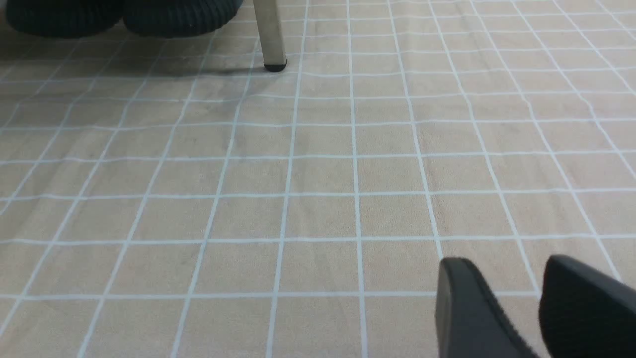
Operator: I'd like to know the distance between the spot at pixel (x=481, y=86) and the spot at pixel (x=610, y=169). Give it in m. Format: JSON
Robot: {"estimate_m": 0.130}
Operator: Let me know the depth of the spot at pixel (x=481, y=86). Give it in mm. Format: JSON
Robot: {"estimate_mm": 406}
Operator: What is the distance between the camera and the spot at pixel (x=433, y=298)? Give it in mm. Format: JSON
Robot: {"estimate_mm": 250}
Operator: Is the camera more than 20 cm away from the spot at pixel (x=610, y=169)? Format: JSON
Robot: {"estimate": true}
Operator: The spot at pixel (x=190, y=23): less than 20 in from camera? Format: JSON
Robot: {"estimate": true}
